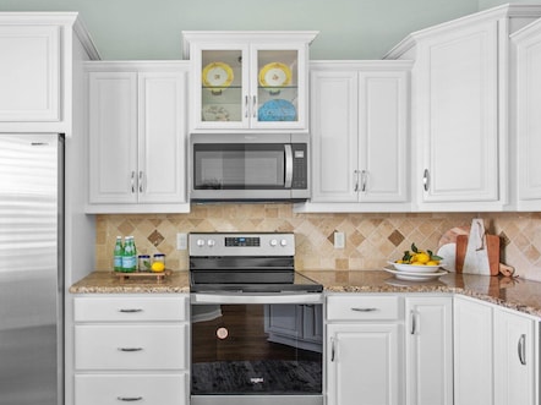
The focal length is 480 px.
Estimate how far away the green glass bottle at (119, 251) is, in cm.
302.7
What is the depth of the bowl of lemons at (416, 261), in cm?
292.2
